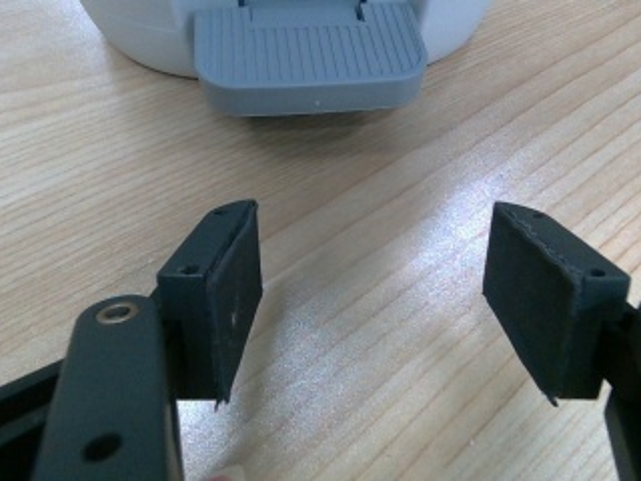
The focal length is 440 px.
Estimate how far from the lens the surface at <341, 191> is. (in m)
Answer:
0.137 metres
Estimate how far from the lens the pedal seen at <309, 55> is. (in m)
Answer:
0.124 metres
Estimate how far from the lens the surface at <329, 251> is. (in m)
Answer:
0.127 metres
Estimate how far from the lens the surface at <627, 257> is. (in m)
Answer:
0.128 metres
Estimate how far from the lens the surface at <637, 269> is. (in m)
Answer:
0.126 metres
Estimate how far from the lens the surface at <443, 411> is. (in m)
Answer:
0.106 metres
